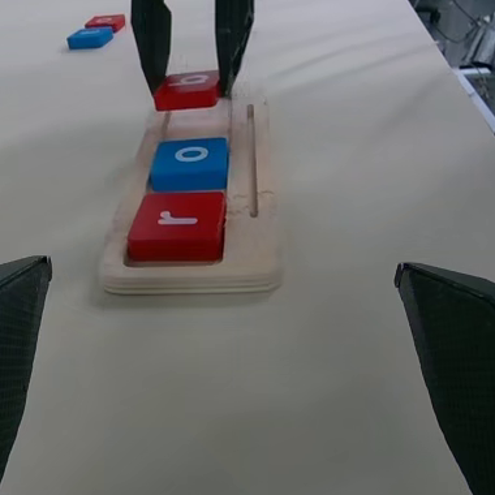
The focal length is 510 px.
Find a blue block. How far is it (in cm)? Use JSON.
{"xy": [185, 164], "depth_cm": 21.0}
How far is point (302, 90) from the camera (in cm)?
28.3
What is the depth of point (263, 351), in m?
0.143
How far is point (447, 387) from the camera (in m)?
0.084
